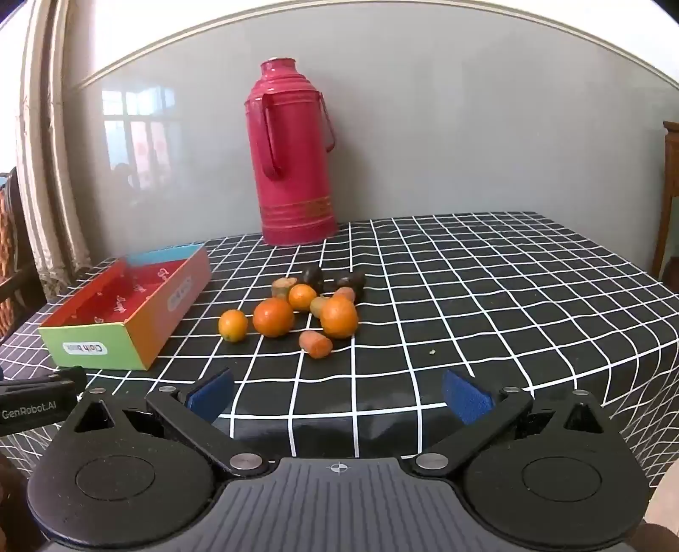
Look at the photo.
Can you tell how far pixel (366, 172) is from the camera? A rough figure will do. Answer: 65 centimetres
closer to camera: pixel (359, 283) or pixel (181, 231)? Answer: pixel (359, 283)
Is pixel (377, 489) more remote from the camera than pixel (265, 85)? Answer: no
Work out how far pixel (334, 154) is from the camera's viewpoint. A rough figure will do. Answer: 63 centimetres
